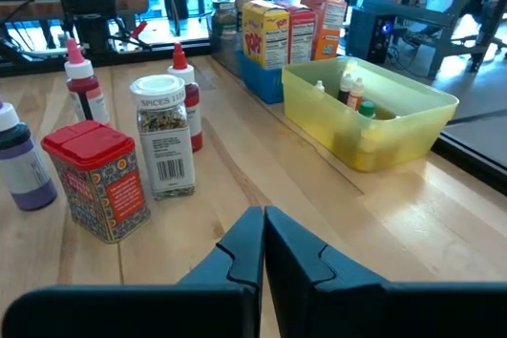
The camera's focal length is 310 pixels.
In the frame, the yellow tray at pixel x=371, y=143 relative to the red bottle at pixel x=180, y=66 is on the right.
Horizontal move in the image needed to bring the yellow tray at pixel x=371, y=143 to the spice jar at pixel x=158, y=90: left.
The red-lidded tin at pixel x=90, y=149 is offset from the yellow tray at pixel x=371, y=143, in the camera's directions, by 24.0cm to the left, 1.2cm down and 9.0cm back.
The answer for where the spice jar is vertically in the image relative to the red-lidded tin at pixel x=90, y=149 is up.
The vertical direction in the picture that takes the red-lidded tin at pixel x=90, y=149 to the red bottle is up.
